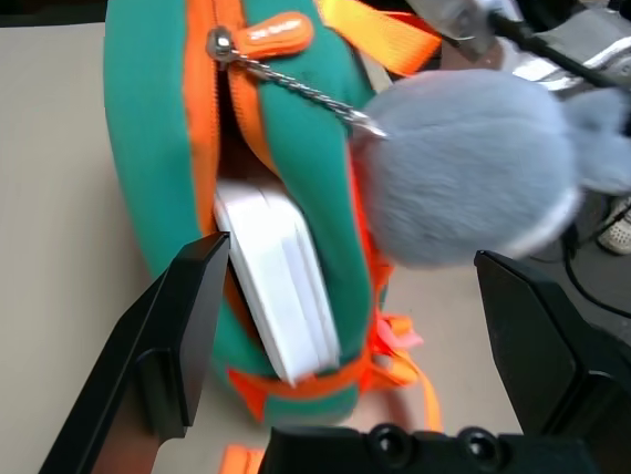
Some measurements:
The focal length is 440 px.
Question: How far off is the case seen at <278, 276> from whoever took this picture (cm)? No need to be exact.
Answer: About 16 cm.

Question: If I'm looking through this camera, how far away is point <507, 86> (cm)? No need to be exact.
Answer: About 15 cm.

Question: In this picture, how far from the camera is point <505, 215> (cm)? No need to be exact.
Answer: About 15 cm.

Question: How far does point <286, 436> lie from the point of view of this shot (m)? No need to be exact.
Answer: About 0.06 m.

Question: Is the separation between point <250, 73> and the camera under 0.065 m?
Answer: Nope.

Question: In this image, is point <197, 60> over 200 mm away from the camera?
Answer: Nope.

